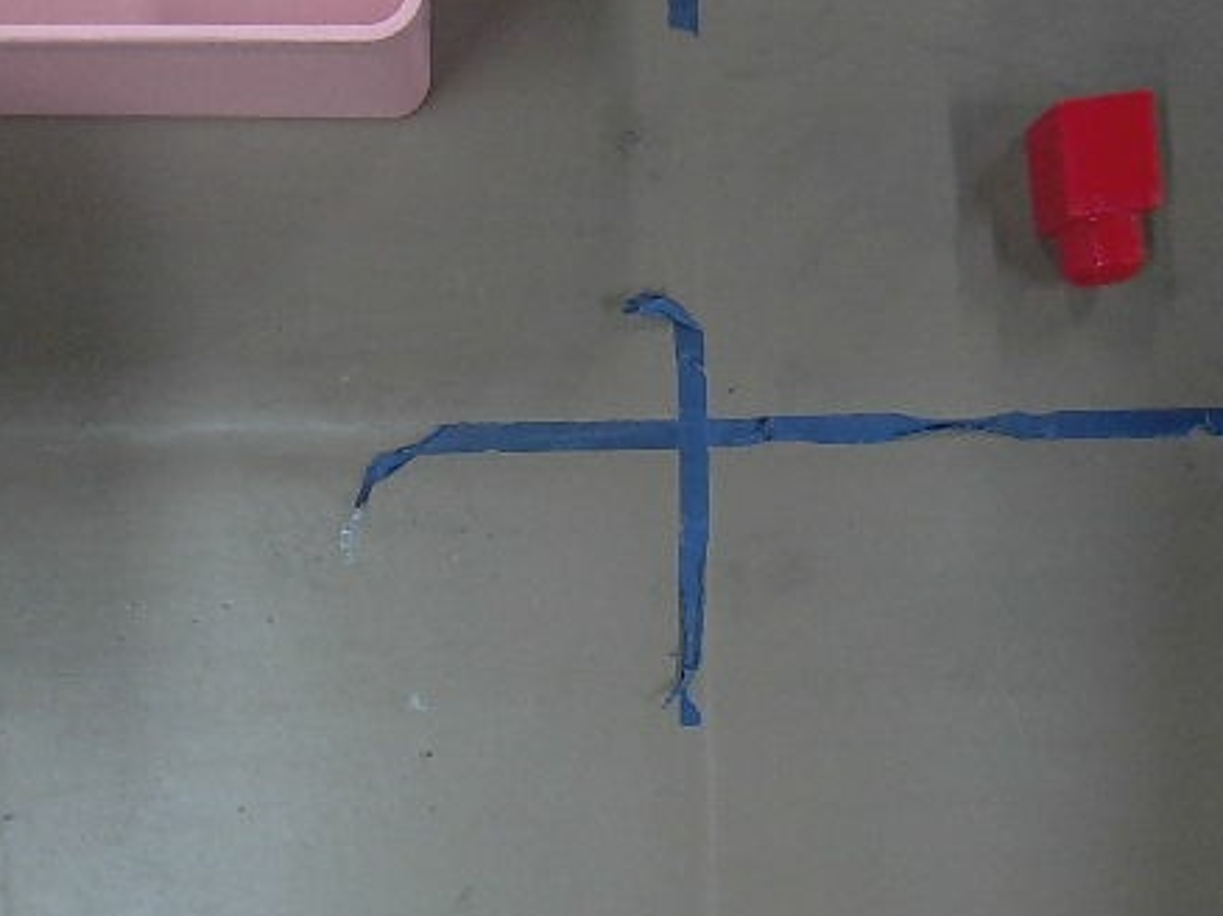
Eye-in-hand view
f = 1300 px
The small red plastic brick width in cm? Answer: 4.0 centimeters
Give the true size of the small red plastic brick along its longest axis. In cm, please. Answer: 5.9 centimeters
